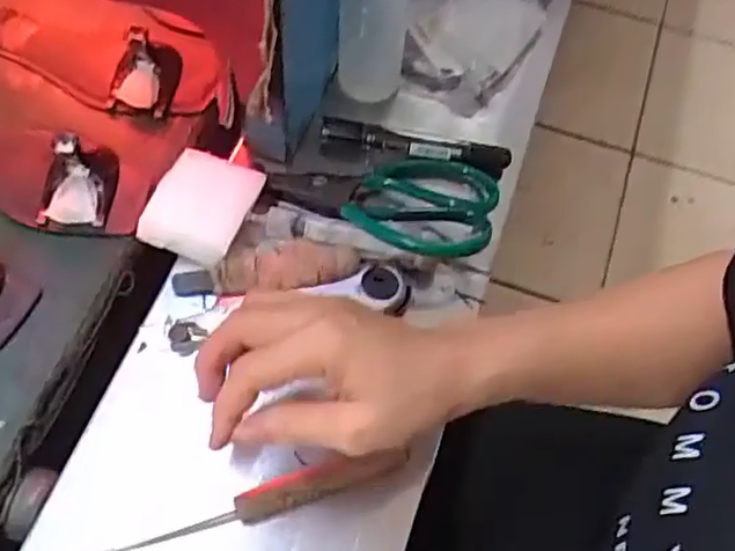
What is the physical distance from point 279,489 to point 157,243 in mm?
180

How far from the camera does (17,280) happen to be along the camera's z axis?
51.6 centimetres

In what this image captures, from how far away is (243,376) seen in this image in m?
0.378

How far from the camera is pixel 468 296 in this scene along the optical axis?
0.517m

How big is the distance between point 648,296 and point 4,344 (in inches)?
15.58

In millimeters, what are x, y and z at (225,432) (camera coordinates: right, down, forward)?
(-70, 77, 383)

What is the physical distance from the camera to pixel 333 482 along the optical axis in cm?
43.8

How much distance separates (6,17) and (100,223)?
0.737ft

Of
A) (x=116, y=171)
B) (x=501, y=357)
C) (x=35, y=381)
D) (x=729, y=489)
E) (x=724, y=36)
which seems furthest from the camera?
(x=724, y=36)

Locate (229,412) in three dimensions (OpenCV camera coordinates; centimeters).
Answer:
(-6.7, 6.7, 38.0)

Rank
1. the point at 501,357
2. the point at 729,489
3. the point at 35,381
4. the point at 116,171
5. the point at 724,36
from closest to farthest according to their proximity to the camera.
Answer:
the point at 729,489
the point at 501,357
the point at 35,381
the point at 116,171
the point at 724,36

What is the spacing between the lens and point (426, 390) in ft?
1.222

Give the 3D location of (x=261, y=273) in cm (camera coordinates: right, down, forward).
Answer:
(-6.7, -0.1, 48.8)

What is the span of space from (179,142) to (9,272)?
0.146m

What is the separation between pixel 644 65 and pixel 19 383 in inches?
56.85

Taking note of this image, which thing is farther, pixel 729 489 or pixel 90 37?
pixel 90 37

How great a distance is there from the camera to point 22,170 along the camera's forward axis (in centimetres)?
56.6

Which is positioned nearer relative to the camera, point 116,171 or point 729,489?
point 729,489

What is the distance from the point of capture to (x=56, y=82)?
611mm

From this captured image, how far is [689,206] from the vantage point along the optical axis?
1520 millimetres

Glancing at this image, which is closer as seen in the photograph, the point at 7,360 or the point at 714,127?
the point at 7,360

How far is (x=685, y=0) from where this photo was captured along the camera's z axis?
5.304ft

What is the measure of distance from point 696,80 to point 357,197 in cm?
128.0
